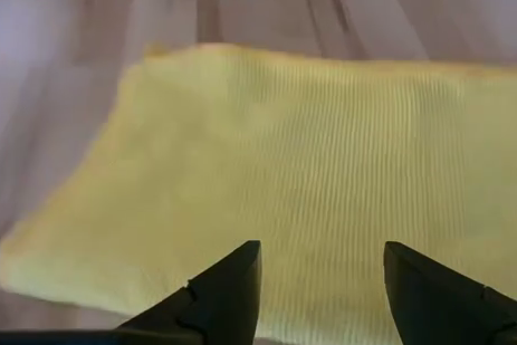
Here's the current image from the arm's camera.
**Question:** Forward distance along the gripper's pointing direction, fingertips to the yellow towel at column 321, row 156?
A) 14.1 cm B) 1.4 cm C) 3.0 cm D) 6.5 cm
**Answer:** D

